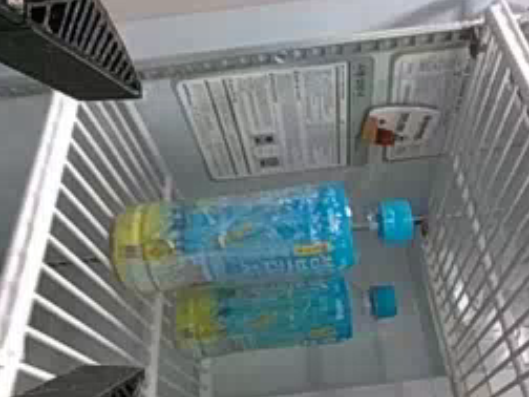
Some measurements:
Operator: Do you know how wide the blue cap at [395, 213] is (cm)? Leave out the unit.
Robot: 2.4
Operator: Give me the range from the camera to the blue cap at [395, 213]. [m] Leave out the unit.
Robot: 0.320
